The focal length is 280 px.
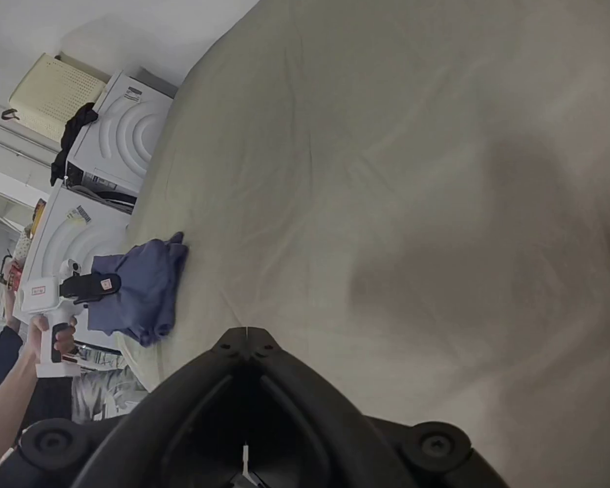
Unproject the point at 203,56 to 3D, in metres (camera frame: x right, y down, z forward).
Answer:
(-0.407, -0.801, 0.949)

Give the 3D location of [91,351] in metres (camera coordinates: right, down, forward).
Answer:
(-0.831, 0.474, 0.849)

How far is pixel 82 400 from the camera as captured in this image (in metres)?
0.68

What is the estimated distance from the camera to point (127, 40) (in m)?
0.89

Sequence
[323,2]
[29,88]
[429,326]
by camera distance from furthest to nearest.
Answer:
[29,88]
[323,2]
[429,326]

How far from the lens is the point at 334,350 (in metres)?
0.17

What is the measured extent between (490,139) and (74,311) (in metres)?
0.62

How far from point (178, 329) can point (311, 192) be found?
9.97 inches

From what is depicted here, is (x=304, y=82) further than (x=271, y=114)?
No

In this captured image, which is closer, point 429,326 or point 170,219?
point 429,326

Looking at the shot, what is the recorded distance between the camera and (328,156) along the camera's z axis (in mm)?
231

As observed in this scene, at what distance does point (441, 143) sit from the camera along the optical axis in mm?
160

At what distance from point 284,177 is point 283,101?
121 mm

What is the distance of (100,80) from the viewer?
3.377 feet

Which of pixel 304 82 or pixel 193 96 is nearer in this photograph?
pixel 304 82

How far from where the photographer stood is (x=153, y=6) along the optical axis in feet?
2.43

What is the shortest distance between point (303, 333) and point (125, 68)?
1626 millimetres

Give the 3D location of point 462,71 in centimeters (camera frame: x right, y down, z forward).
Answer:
(11.8, -11.3, 15.3)

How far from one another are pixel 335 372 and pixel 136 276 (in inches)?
13.75

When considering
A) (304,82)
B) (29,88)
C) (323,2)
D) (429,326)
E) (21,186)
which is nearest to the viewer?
(429,326)

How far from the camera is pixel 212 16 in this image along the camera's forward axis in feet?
2.72

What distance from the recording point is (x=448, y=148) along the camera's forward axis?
6.12 inches

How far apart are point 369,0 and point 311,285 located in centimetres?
32.6
